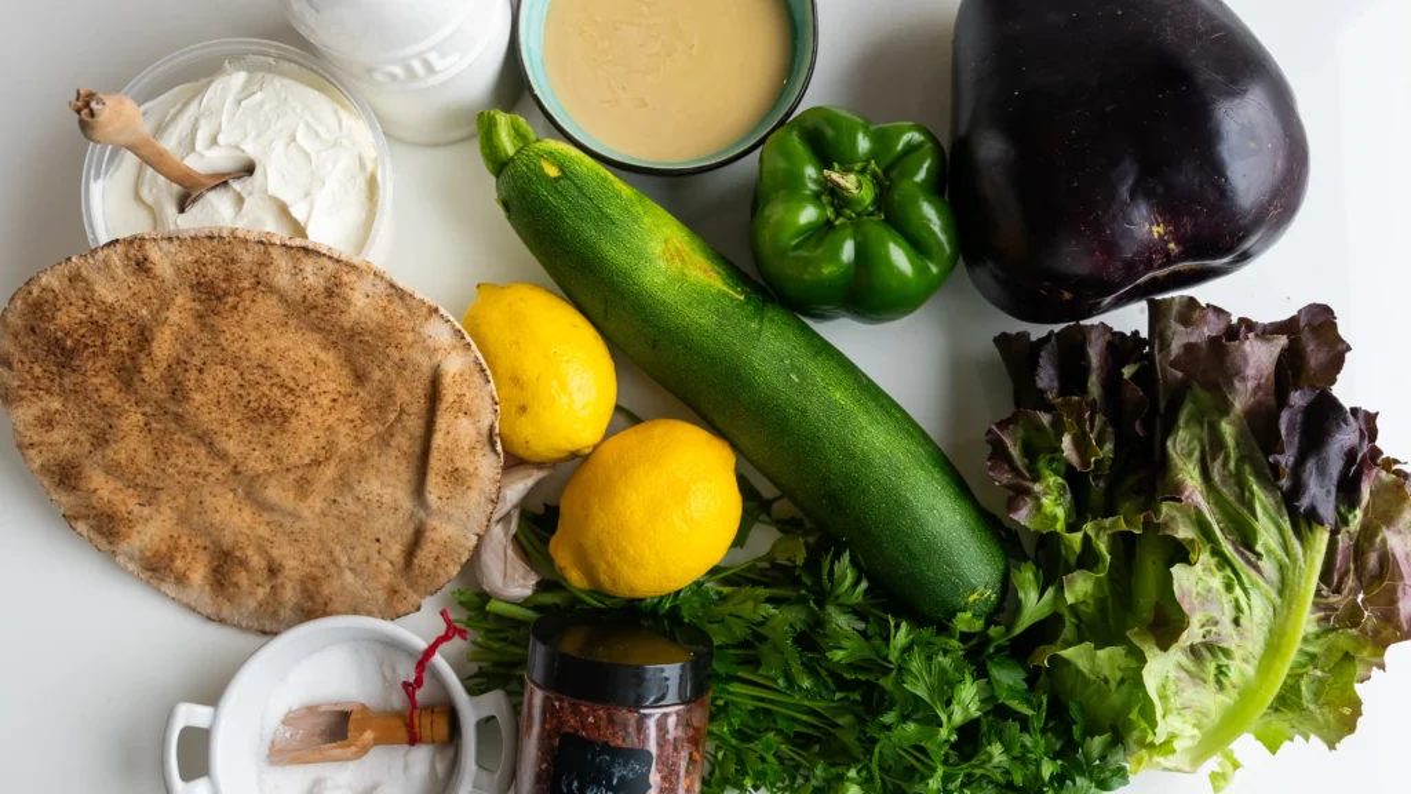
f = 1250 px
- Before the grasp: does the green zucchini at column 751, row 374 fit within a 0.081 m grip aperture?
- Yes
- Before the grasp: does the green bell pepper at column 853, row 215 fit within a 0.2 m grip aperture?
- Yes
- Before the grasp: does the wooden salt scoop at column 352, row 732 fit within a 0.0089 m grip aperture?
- No
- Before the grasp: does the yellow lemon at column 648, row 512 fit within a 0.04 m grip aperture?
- No
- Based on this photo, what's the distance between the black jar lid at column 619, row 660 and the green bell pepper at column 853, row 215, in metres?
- Approximately 0.185 m
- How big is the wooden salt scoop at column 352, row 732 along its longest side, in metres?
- Approximately 0.072 m
